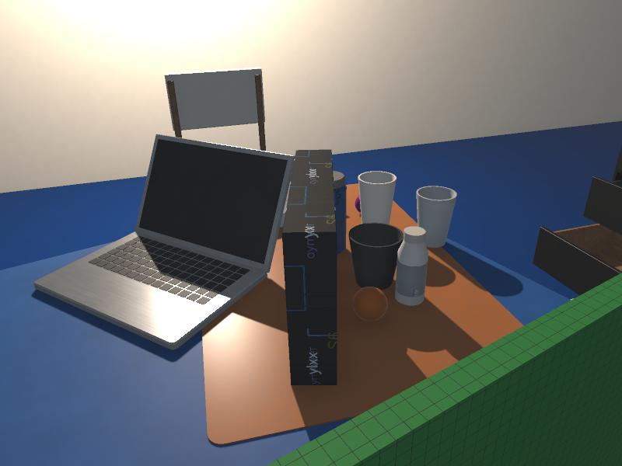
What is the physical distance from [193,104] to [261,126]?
0.322 meters

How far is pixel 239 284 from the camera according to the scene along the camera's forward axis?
0.736 meters

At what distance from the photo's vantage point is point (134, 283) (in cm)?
74.5

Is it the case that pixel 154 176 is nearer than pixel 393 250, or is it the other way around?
pixel 393 250

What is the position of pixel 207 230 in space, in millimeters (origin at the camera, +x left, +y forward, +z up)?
(182, 833, 5)

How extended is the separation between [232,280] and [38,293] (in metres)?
0.311

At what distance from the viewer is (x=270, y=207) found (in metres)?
0.776

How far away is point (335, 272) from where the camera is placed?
487 mm

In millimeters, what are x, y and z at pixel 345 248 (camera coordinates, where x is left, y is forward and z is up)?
(-63, 856, -29)

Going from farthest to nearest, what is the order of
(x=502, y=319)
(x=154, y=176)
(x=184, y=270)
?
(x=154, y=176)
(x=184, y=270)
(x=502, y=319)

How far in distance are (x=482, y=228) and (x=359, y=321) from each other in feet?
6.678

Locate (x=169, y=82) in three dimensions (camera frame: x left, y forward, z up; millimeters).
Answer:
(605, 2014, 641)

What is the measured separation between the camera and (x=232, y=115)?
2160 millimetres

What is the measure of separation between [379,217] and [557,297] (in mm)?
317

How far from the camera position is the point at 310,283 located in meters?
0.493

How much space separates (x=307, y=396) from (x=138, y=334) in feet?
0.846

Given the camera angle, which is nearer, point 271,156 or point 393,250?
point 393,250

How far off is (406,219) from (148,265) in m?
0.503

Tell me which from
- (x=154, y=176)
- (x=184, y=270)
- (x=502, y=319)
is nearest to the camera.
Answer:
(x=502, y=319)

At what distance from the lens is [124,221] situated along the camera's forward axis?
2.709 meters

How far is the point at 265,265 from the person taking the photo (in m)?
0.772

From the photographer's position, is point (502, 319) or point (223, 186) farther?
point (223, 186)

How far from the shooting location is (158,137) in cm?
90.8
